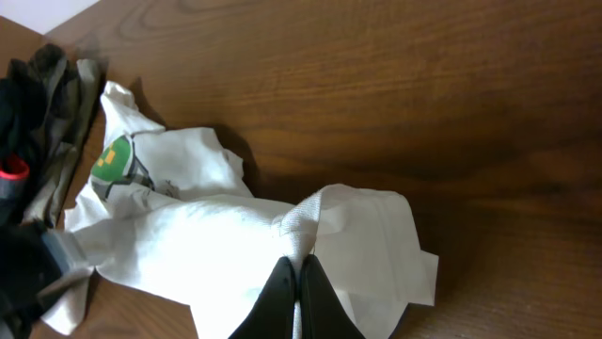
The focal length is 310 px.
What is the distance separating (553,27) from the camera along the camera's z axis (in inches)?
6.90

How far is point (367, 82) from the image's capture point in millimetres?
237

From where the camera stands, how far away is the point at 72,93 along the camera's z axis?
1.731ft

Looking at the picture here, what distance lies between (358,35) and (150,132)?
0.260 m

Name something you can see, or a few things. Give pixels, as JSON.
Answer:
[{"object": "shirt", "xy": [188, 246]}]

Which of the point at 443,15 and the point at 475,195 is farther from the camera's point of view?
the point at 443,15

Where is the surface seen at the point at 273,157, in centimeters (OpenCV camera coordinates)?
(-2.2, -0.9, 27.5)

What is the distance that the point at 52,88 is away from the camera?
0.518 m

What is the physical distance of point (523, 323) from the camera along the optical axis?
0.513ft

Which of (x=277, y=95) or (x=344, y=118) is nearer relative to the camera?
(x=344, y=118)

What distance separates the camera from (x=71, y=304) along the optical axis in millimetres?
392

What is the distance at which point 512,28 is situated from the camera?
0.187m

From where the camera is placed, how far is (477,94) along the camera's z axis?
7.51 inches

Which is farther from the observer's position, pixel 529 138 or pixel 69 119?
pixel 69 119

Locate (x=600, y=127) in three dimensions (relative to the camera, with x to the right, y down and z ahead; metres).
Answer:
(0.155, -0.021, 0.155)

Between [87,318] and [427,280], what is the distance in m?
0.444

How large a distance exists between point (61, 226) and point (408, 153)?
22.44 inches

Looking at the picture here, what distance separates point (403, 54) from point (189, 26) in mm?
307
